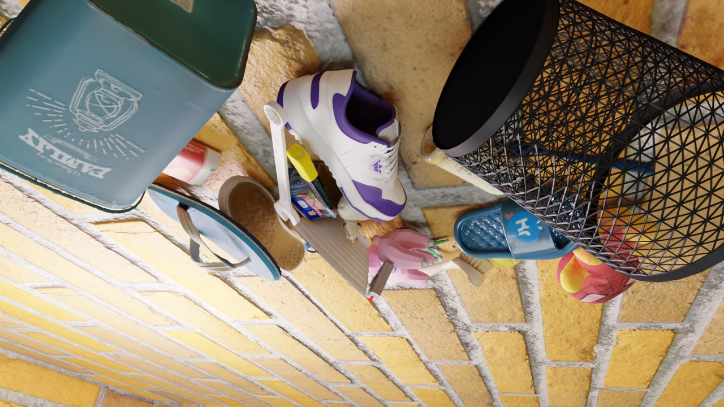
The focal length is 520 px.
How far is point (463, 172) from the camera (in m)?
0.646
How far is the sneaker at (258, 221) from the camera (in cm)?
87.7
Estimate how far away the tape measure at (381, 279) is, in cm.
86.4
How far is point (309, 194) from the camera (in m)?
0.758
